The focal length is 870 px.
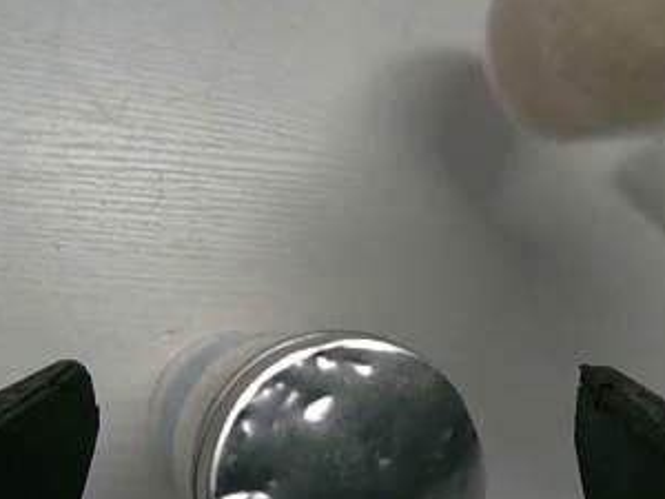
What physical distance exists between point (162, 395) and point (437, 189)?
13.0 cm

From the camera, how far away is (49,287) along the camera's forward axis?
29.6cm

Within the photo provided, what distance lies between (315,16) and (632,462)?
0.825ft

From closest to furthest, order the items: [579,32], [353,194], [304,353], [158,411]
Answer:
[304,353] → [579,32] → [158,411] → [353,194]

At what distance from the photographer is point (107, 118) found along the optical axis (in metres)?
0.31

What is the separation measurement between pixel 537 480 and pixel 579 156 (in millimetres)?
133

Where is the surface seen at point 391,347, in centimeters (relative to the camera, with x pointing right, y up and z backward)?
(1.2, -1.9, -17.2)

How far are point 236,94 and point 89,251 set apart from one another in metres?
0.08

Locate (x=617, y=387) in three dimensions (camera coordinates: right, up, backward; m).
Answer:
(0.042, -0.020, -0.127)

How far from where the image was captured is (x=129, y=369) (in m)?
0.30

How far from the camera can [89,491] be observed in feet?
0.96

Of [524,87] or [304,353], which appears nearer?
[304,353]

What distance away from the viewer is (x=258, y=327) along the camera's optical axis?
0.31 m

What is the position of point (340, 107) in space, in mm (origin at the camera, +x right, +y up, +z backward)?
(3, 53, -331)

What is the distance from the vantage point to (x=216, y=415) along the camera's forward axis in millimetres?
164

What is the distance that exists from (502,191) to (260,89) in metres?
0.10

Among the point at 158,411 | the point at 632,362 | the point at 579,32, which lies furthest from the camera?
the point at 632,362

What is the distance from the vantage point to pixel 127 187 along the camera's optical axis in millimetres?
307

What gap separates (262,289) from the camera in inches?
12.43

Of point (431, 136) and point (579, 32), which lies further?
point (431, 136)

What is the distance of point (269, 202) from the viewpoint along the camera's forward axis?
12.59 inches

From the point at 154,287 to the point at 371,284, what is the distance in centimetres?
8.0

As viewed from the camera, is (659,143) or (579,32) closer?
(579,32)
